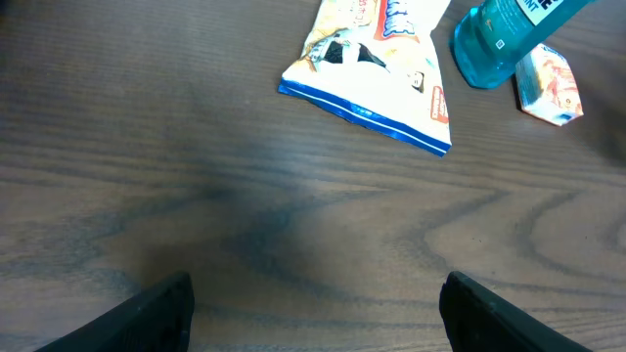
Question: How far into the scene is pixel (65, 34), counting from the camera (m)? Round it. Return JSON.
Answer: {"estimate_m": 0.20}

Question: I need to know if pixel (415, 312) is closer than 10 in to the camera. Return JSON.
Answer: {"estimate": true}

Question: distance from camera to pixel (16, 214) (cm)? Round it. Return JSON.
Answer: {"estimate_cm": 16}

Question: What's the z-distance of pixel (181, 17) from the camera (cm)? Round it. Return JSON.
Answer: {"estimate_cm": 23}

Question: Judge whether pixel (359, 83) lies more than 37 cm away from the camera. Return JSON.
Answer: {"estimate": false}

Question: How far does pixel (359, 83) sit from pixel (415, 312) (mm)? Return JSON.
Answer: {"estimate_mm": 156}

